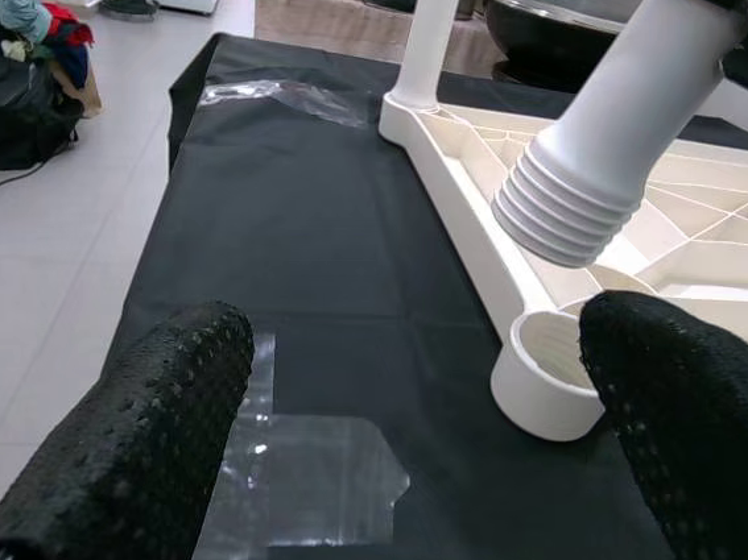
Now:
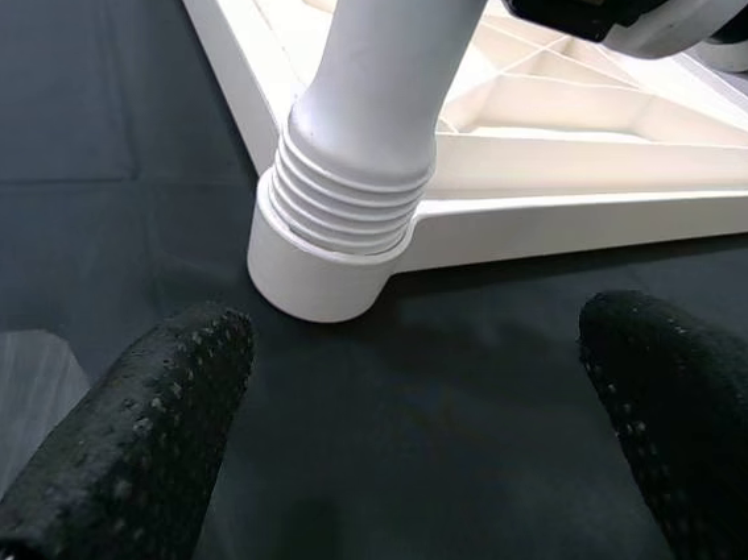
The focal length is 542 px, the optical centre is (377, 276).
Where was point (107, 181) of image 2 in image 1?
[389, 318]
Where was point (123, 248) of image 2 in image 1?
[405, 368]
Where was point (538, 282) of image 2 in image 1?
hidden
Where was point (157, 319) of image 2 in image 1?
[432, 421]
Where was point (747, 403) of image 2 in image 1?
on the gripper
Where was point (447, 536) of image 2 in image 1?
out of view
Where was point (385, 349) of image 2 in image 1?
[602, 468]
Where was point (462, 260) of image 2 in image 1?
hidden
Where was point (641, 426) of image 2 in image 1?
on the gripper
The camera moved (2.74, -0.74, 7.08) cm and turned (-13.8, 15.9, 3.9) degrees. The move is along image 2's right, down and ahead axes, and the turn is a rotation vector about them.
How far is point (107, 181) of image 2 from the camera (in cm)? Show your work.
Same point in image 1: (389, 318)
Lens distortion: small
Corrected for the turn = (389, 318) rotated by (13.8, -15.9, -3.9) degrees = (233, 189)
Disparity in x = 233 - 107 = 126 px
Pixels from centre = 233 - 377 = -144 px
Depth = (focal length * move right - pixels from centre * move ahead) / disparity = (542 * 2.74 - (-144) * 7.08) / 126 = (1485.08 - (-1019.52)) / 126 = 2504.6 / 126 = 19.9 cm
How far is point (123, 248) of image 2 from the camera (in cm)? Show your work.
Same point in image 1: (405, 368)
Lens distortion: small
Corrected for the turn = (405, 368) rotated by (13.8, -15.9, -3.9) degrees = (254, 239)
Disparity in x = 254 - 123 = 131 px
Pixels from centre = 254 - 377 = -123 px
Depth = (focal length * move right - pixels from centre * move ahead) / disparity = (542 * 2.74 - (-123) * 7.08) / 131 = (1485.08 - (-870.84)) / 131 = 2355.92 / 131 = 18.0 cm
